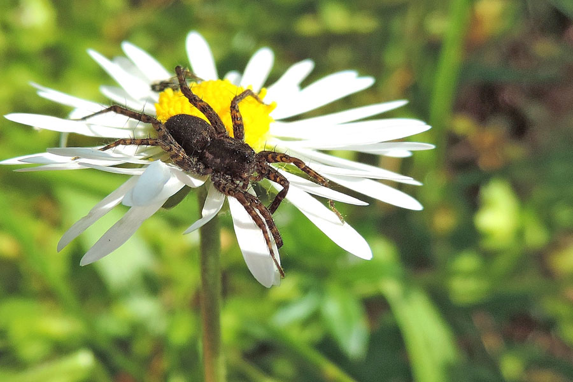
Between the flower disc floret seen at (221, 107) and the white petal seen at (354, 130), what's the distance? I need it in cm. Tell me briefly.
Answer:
Estimated: 0.8 centimeters.
